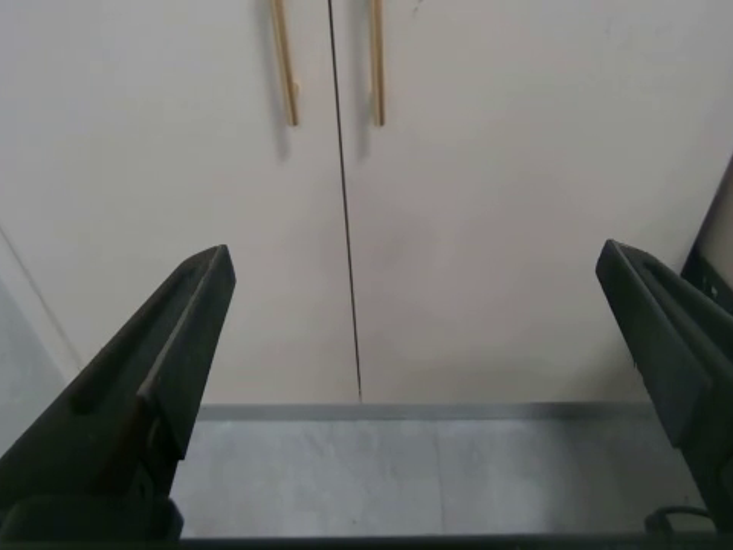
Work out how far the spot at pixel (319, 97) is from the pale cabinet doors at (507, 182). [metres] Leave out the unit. 0.21
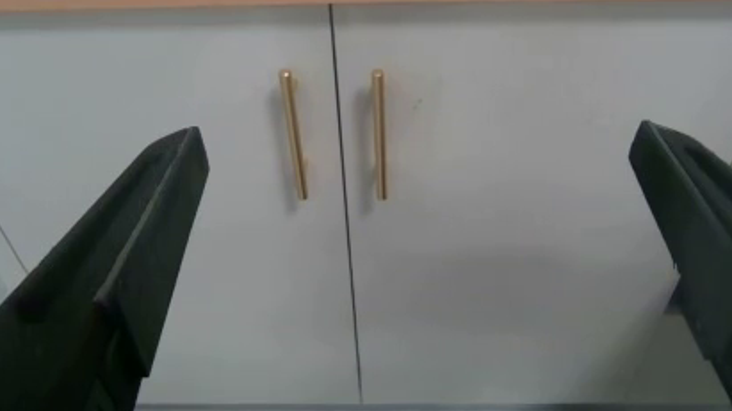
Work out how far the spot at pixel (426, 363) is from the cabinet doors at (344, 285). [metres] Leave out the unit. 0.22
